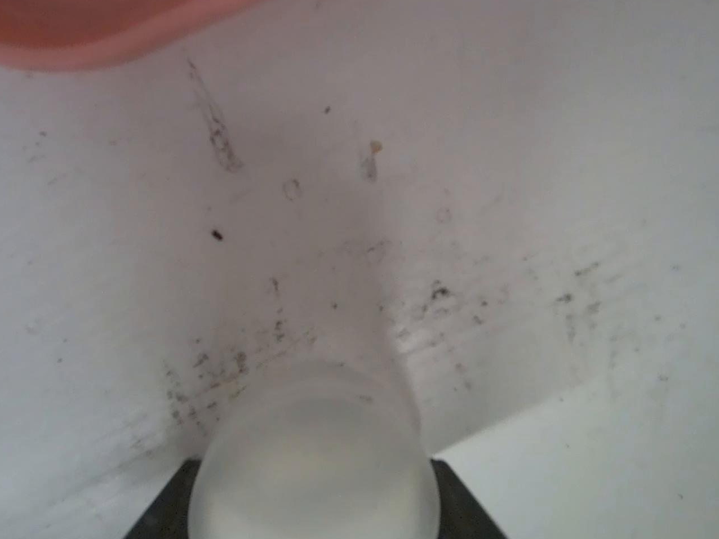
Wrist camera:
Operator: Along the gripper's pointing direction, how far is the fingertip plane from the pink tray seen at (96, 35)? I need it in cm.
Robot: 1.2 cm
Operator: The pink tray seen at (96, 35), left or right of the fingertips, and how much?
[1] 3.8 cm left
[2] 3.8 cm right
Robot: [1]
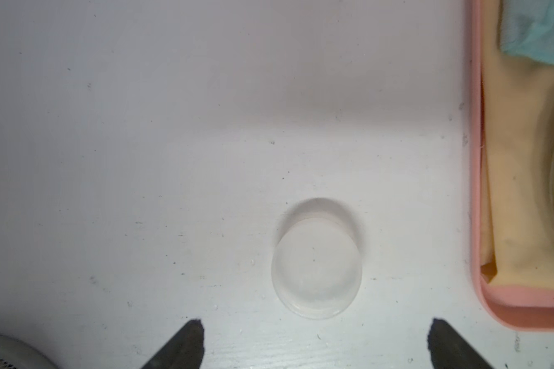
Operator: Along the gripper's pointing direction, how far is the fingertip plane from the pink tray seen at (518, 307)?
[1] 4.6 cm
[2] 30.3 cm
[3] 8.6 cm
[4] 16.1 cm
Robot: [3]
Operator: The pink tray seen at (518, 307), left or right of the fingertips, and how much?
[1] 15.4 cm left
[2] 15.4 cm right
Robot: [2]
